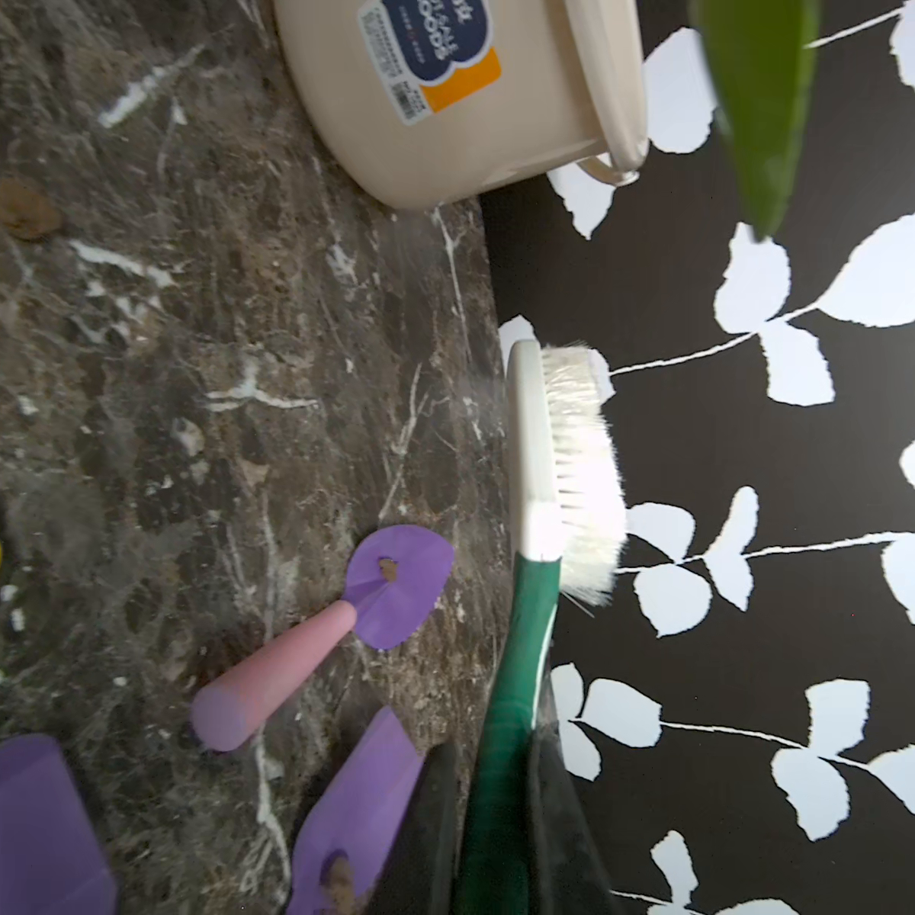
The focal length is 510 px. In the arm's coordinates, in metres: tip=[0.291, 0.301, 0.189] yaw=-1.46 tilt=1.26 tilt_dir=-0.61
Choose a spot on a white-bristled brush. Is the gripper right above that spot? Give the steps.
White-bristled brush: pixel (567, 467)
Spot straight below the gripper: (13, 713)
Error right in the image ≈ 0.025 m
Error up in the image ≈ 0.061 m
Image right, in the arm's axes = (cos(yaw), sin(yaw)) = (cos(-1.46), sin(-1.46)) = (0.111, -0.994)
Image up, in the arm's axes = (-sin(yaw), cos(yaw)) = (0.994, 0.111)
Move = error right * image right + error up * image up = 0.025 * (0.111, -0.994) + 0.061 * (0.994, 0.111) = (0.063, -0.018) m
Goal = tip + move = (0.291, 0.301) + (0.063, -0.018) = (0.354, 0.283) m
Distance to move = sqrt(0.063^2 + (-0.018)^2) = 0.066 m
Lined up (within 0.02 m)? 0.066 >= 0.02, so no
